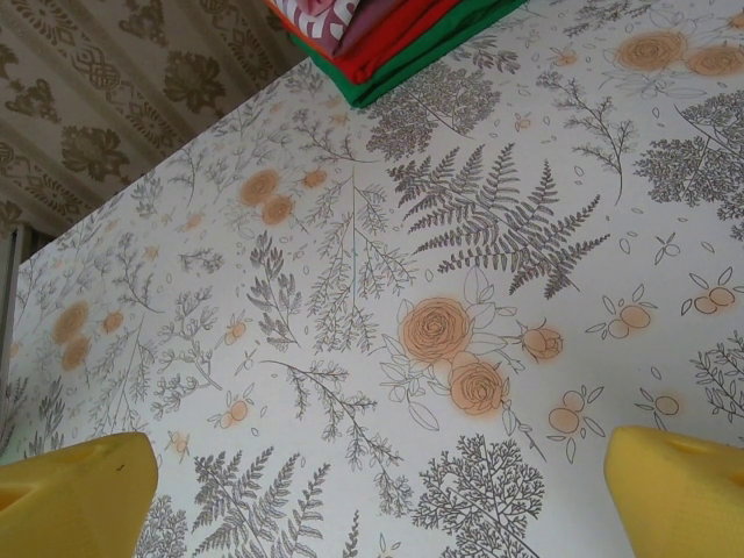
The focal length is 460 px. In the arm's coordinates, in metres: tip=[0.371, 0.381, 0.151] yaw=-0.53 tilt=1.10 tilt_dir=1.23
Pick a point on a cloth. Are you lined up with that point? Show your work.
Cloth: at (471, 16)
Where the gripper would land if it went straight down: (489, 528)
Gap right in the picture ≈ 0.050 m, ignoring height (the point only appears left of the landing spot because of the viewpoint)
Gap up in the picture ≈ 0.368 m
Picture right, in the arm's axes = (cos(yaw), sin(yaw)) = (cos(-0.53), sin(-0.53)) = (0.863, -0.506)
Picture up, in the arm's axes = (-sin(yaw), cos(yaw)) = (0.506, 0.863)
Move = gap right × picture right + gap up × picture up = 0.050 × (0.863, -0.506) + 0.368 × (0.506, 0.863) = (0.229, 0.292) m
New position = tip + move = (0.371, 0.381) + (0.229, 0.292) = (0.600, 0.673) m
Length of the move = √(0.229² + 0.292²) = 0.371 m
Lined up (within 0.02 m)? 0.371 ≥ 0.02, so no
